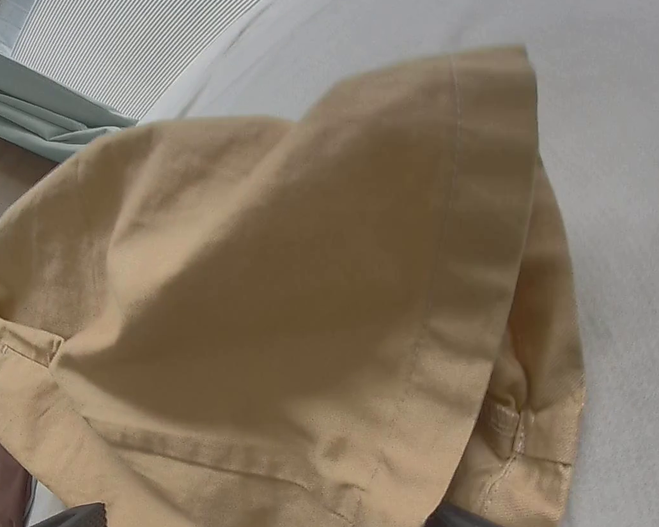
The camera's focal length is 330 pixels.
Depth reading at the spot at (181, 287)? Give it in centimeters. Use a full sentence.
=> The estimated depth of the spot at (181, 287) from the camera is 9.1 cm.
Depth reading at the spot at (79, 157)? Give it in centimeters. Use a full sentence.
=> The estimated depth of the spot at (79, 157) from the camera is 13.4 cm.
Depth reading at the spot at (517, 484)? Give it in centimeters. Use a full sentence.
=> The estimated depth of the spot at (517, 484) from the camera is 7.3 cm.
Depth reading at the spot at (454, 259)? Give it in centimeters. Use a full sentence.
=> The estimated depth of the spot at (454, 259) from the camera is 8.3 cm.
